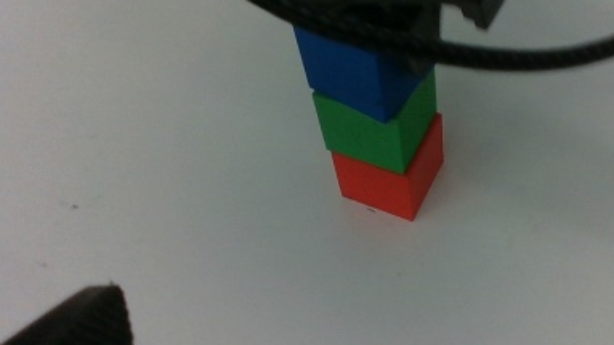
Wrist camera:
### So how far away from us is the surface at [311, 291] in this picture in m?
around 0.427m

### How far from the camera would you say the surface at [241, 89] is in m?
around 0.514m

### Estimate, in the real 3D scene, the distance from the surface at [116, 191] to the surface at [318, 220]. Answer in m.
around 0.135m

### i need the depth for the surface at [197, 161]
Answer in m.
around 0.489m

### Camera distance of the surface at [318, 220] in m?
around 0.450m

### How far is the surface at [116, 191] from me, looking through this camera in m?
around 0.487m

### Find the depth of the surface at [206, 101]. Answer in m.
around 0.513m

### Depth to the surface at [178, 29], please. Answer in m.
around 0.554m

